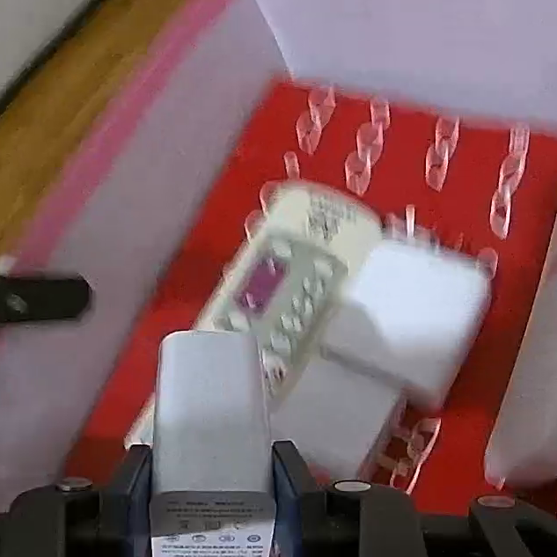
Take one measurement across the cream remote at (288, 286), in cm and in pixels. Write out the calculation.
Physical size ≈ 4.9 cm
Edge pixels: (237, 256), (329, 311)
Size in pixels = sqrt((329 - 237)^2 + (311 - 256)^2) = 107 px
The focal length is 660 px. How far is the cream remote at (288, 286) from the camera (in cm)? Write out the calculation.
Depth = focal length * physical size / size in pixels = 660 * 4.9 / 107 = 30.2 cm
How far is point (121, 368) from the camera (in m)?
0.300
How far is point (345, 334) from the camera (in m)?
0.259
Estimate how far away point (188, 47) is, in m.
0.295
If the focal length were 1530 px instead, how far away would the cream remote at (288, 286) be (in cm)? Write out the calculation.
Depth = focal length * physical size / size in pixels = 1530 * 4.9 / 107 = 70.1 cm
